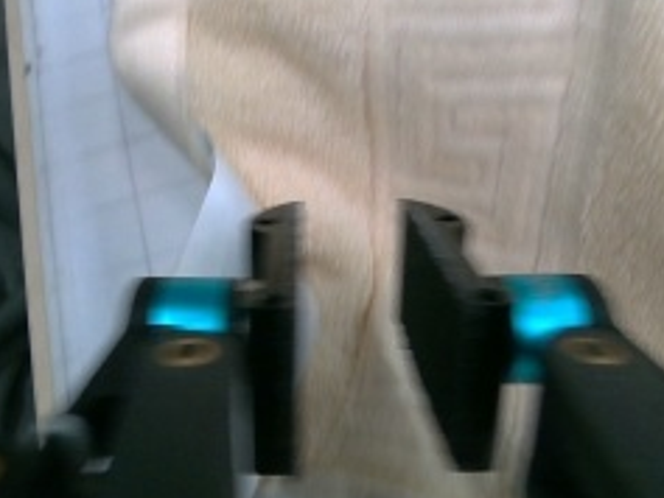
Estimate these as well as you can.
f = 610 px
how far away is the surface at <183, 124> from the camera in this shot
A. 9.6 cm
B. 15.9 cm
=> B
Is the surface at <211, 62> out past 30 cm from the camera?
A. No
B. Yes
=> A
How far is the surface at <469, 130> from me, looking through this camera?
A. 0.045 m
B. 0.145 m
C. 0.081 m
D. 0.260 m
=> B
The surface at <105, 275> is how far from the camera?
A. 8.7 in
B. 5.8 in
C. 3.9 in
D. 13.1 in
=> B
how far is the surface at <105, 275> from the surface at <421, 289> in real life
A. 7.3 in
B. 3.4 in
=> B
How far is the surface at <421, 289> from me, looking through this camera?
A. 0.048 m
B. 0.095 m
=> B
